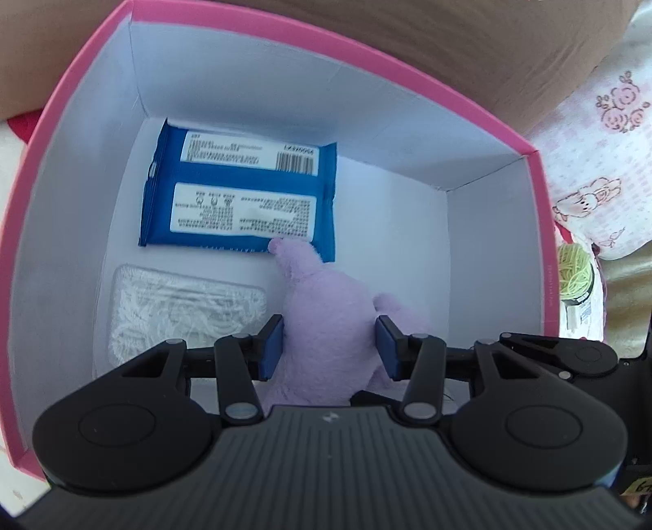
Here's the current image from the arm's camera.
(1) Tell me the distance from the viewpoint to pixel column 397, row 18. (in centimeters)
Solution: Maybe 13.5 centimeters.
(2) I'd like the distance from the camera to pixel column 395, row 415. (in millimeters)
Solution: Its depth is about 60 millimeters.
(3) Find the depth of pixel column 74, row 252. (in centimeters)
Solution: It's roughly 11.1 centimeters from the lens.
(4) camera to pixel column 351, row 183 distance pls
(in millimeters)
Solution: I'd estimate 234 millimeters.
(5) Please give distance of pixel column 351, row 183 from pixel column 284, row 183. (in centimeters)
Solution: Around 6.7 centimeters, point to point.
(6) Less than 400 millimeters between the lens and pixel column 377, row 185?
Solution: Yep
